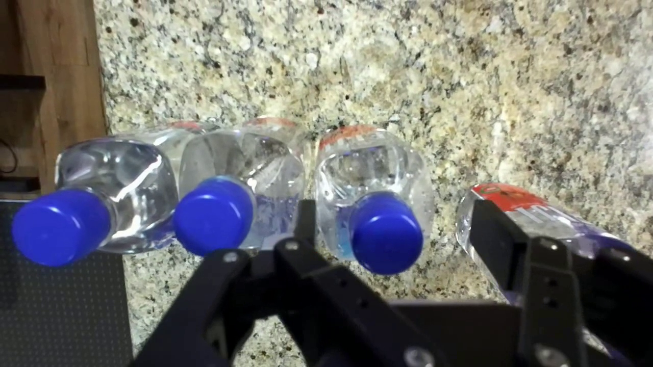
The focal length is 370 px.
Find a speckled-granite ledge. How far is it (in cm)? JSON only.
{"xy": [506, 82], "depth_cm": 31.0}
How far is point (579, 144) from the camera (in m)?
0.322
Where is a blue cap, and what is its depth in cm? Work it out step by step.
Position in the image: (62, 222)
Endpoints: (46, 195), (78, 259)
Size in pixels = √((78 − 46)² + (259 − 195)²) = 72 px
Actual size ≈ 2.9 cm
Depth = focal length × actual size / size in pixels = 370 × 2.9 / 72 = 14.9 cm
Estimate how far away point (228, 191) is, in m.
0.146
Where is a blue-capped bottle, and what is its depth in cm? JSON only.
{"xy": [241, 175], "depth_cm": 17.2}
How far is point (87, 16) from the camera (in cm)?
109.9
